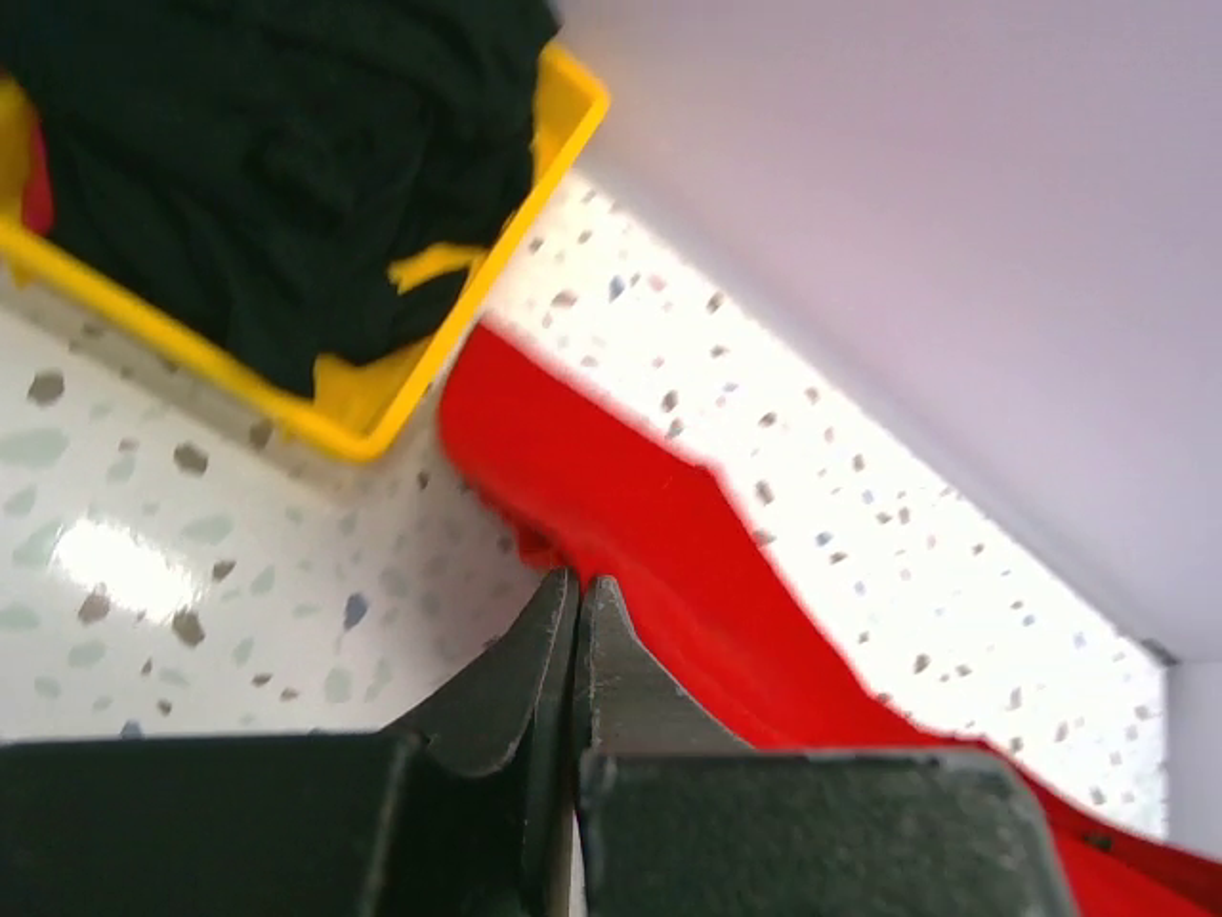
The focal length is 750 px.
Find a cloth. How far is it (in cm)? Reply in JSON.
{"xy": [252, 153], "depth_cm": 36.3}
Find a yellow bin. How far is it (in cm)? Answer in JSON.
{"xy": [363, 405], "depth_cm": 46.6}
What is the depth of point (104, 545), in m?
0.376
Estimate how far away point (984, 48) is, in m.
0.471
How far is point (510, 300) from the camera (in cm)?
55.2
